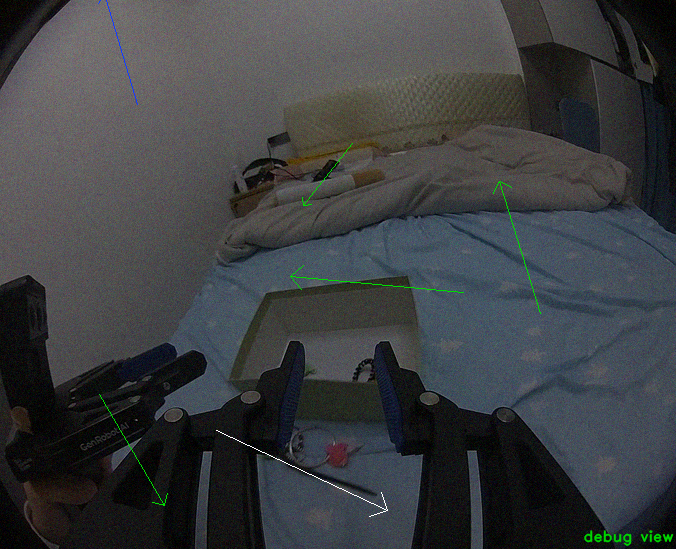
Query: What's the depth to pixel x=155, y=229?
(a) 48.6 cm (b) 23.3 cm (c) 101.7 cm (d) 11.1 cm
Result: (c)
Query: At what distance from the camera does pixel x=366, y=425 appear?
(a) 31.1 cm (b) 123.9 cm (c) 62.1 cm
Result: (a)
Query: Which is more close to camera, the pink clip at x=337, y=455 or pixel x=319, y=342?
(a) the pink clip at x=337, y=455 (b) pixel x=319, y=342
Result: (a)
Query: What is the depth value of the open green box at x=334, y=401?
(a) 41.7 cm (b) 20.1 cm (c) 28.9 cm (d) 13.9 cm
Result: (c)
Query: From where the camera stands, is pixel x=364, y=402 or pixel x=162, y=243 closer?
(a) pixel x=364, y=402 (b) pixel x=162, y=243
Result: (a)
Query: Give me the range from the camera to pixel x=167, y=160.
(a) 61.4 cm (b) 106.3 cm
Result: (b)
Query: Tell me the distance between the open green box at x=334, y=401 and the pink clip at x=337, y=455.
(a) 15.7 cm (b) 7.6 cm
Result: (b)
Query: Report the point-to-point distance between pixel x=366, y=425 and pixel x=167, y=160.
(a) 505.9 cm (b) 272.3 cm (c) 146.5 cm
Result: (c)
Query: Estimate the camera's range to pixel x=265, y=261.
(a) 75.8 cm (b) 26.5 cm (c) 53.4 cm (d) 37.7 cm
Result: (a)
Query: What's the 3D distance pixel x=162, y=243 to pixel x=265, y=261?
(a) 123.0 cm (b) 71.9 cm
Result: (b)
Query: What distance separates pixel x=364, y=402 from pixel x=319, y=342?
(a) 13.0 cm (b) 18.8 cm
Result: (b)
